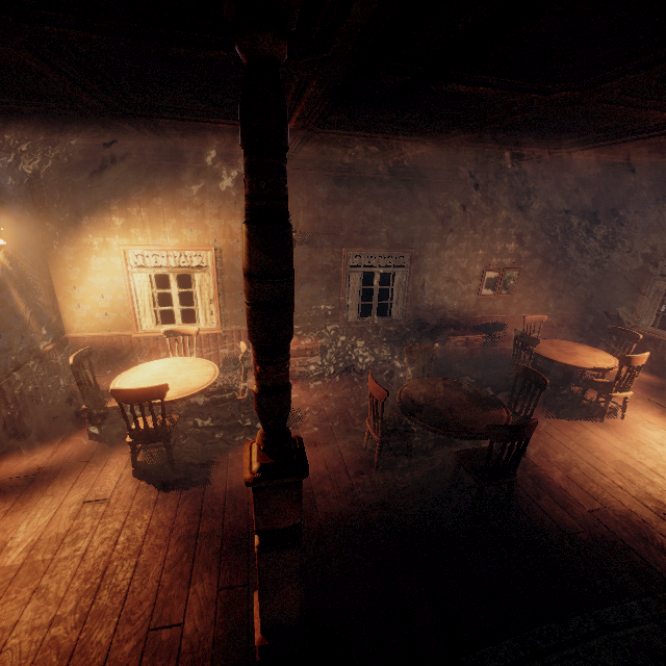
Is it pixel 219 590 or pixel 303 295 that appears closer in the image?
pixel 219 590

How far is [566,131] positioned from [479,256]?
4163 millimetres

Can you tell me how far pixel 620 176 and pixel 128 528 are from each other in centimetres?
966

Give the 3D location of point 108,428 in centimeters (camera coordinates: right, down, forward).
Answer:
(-331, 140, 491)

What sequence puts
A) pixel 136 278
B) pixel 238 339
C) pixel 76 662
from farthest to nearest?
pixel 238 339 → pixel 136 278 → pixel 76 662

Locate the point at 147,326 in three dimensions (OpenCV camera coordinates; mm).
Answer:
(-3493, -127, 6262)

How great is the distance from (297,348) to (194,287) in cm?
225

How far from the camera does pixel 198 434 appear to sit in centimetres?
484

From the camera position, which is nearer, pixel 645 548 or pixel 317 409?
pixel 645 548

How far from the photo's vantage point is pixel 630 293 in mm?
7723

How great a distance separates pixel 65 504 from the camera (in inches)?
143

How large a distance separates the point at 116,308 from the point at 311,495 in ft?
16.2

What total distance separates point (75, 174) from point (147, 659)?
6.31 meters

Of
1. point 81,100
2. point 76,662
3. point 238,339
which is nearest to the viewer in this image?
point 76,662

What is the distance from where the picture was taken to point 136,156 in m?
5.36

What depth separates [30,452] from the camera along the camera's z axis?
4.38 meters

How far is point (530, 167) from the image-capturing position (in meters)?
5.72

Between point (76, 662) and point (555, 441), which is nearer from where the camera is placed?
point (76, 662)

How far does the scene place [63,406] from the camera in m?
5.41

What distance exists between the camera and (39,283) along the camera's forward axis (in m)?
5.35

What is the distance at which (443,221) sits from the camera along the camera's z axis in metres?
7.00

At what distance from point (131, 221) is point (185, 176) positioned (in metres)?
1.20

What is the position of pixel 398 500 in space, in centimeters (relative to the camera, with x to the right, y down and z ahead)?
(75, 192, 384)
